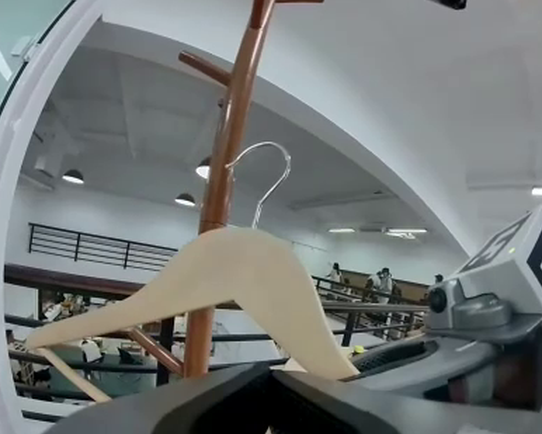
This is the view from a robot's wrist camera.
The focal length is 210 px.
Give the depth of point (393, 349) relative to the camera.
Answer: 4.8 in
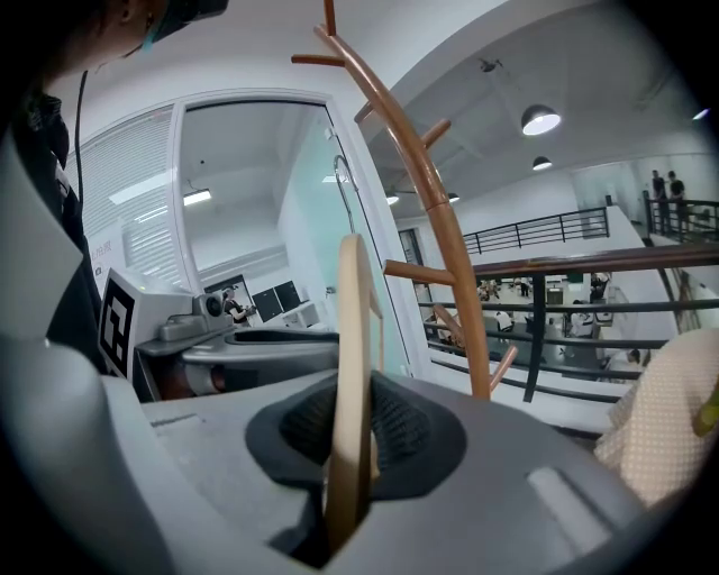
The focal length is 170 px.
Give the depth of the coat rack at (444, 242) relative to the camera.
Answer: 7.5 in
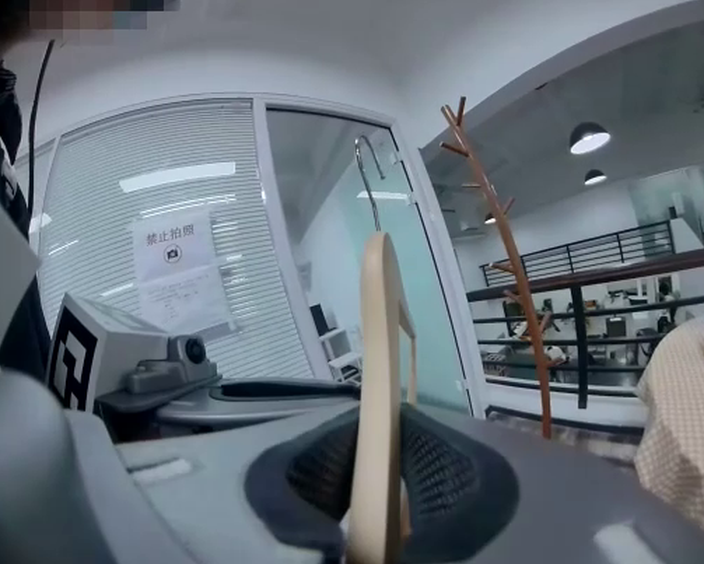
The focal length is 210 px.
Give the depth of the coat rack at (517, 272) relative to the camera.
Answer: 20.5 in
